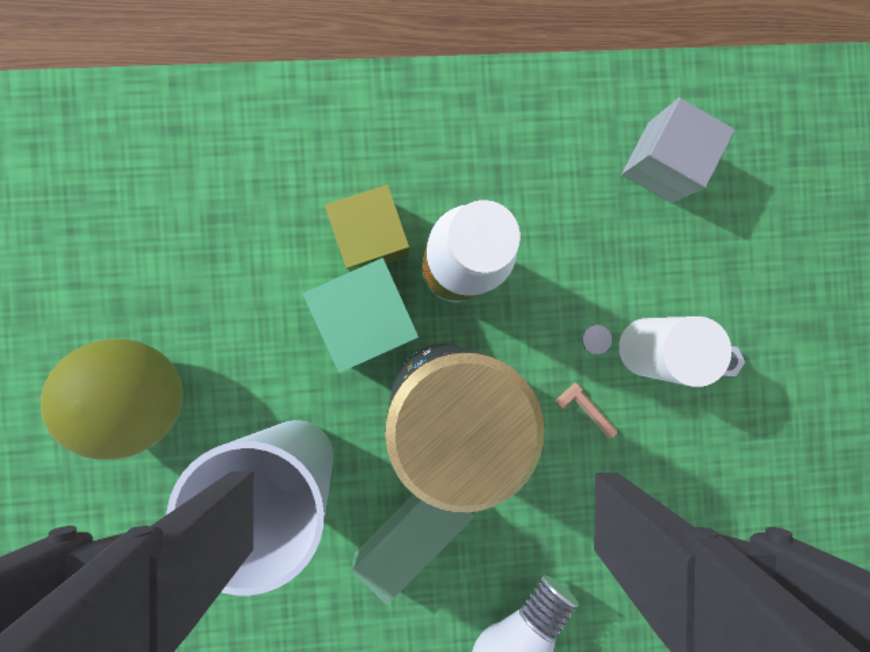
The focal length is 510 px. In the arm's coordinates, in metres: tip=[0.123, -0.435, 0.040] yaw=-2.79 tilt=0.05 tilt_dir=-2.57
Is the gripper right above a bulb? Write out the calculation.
Bulb: pixel (532, 622)
Spot straight below the gripper: (419, 464)
Error right in the picture ≈ 0.070 m
Error up in the picture ≈ -0.119 m
Picture right, in the arm's axes = (cos(yaw), sin(yaw)) = (cos(-2.79), sin(-2.79)) = (-0.939, -0.344)
Picture up, in the arm's axes = (-sin(yaw), cos(yaw)) = (0.344, -0.939)
Move = error right × picture right + error up × picture up = 0.070 × (-0.939, -0.344) + (-0.119) × (0.344, -0.939) = (-0.107, 0.088) m
Target = tip + move = (0.123, -0.435) + (-0.107, 0.088) = (0.016, -0.347) m
Length of the move = √((-0.107)² + 0.088²) = 0.139 m
Lined up (within 0.02 m)? 0.139 ≥ 0.02, so no
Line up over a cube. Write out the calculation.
Cube: pixel (360, 315)
Spot straight below the gripper: (419, 464)
Error right in the picture ≈ -0.030 m
Error up in the picture ≈ 0.061 m
Picture right, in the arm's axes = (cos(yaw), sin(yaw)) = (cos(-2.79), sin(-2.79)) = (-0.939, -0.344)
Picture up, in the arm's axes = (-sin(yaw), cos(yaw)) = (0.344, -0.939)
Move = error right × picture right + error up × picture up = -0.030 × (-0.939, -0.344) + 0.061 × (0.344, -0.939) = (0.049, -0.047) m
Target = tip + move = (0.123, -0.435) + (0.049, -0.047) = (0.172, -0.482) m
Length of the move = √(0.049² + (-0.047)²) = 0.068 m
Lined up to begin with (within 0.02 m)? 0.068 ≥ 0.02, so no
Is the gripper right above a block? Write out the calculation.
Block: pixel (405, 546)
Spot straight below the gripper: (419, 464)
Error right in the picture ≈ -0.004 m
Error up in the picture ≈ -0.075 m
Picture right, in the arm's axes = (cos(yaw), sin(yaw)) = (cos(-2.79), sin(-2.79)) = (-0.939, -0.344)
Picture up, in the arm's axes = (-sin(yaw), cos(yaw)) = (0.344, -0.939)
Move = error right × picture right + error up × picture up = -0.004 × (-0.939, -0.344) + (-0.075) × (0.344, -0.939) = (-0.022, 0.072) m
Target = tip + move = (0.123, -0.435) + (-0.022, 0.072) = (0.101, -0.363) m
Length of the move = √((-0.022)² + 0.072²) = 0.075 m
Lined up (within 0.02 m)? 0.075 ≥ 0.02, so no
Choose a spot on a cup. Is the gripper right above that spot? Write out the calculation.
Cup: pixel (273, 497)
Spot straight below the gripper: (419, 464)
Error right in the picture ≈ -0.083 m
Error up in the picture ≈ -0.047 m
Picture right, in the arm's axes = (cos(yaw), sin(yaw)) = (cos(-2.79), sin(-2.79)) = (-0.939, -0.344)
Picture up, in the arm's axes = (-sin(yaw), cos(yaw)) = (0.344, -0.939)
Move = error right × picture right + error up × picture up = -0.083 × (-0.939, -0.344) + (-0.047) × (0.344, -0.939) = (0.062, 0.073) m
Target = tip + move = (0.123, -0.435) + (0.062, 0.073) = (0.185, -0.362) m
Length of the move = √(0.062² + 0.073²) = 0.096 m
Lined up (within 0.02 m)? 0.096 ≥ 0.02, so no
